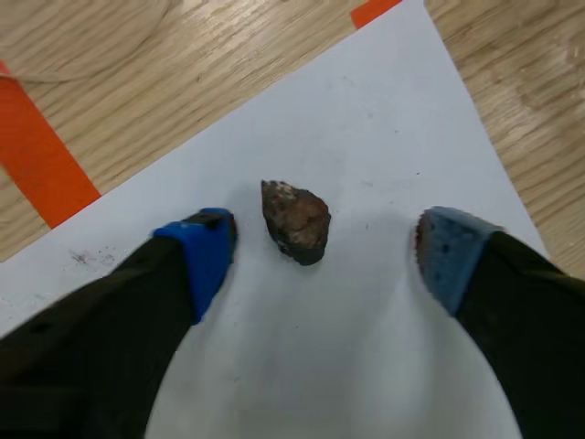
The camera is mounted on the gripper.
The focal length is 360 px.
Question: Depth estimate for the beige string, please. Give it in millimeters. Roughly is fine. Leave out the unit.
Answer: 106

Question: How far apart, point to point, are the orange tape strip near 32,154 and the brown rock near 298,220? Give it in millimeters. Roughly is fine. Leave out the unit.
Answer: 85

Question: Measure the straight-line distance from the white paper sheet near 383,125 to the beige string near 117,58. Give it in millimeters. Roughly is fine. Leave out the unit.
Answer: 84

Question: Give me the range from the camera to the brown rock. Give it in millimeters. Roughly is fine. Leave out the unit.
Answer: 98

